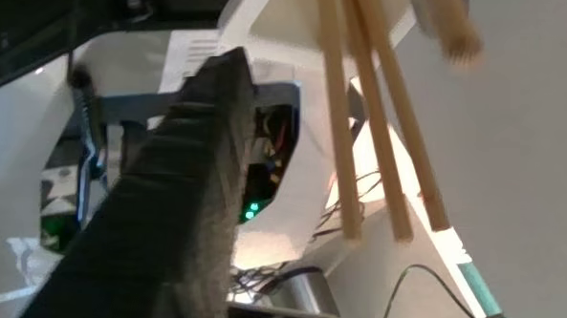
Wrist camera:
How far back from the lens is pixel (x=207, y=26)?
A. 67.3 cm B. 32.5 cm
A

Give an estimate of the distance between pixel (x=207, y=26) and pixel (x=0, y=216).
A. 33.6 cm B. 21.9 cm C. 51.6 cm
A

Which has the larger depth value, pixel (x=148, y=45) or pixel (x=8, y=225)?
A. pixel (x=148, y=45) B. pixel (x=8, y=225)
B

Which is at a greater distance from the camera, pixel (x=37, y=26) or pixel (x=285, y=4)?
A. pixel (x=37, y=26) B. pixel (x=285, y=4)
A

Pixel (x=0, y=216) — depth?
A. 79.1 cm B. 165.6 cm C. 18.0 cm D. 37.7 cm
A

